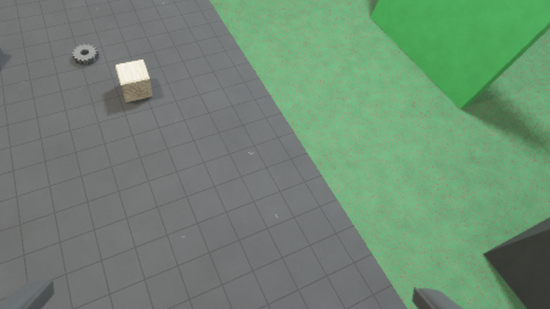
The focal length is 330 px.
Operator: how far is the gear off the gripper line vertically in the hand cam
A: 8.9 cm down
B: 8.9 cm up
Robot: B
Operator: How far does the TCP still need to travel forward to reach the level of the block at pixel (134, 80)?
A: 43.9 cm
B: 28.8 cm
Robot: B
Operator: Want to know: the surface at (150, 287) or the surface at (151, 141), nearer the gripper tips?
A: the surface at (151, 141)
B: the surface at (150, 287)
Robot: B
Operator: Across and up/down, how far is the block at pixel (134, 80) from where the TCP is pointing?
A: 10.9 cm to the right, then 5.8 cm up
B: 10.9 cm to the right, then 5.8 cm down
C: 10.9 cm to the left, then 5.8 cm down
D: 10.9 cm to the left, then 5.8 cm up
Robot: D
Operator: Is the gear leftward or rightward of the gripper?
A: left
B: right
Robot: A
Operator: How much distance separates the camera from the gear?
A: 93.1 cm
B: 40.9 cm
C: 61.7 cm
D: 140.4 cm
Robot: B
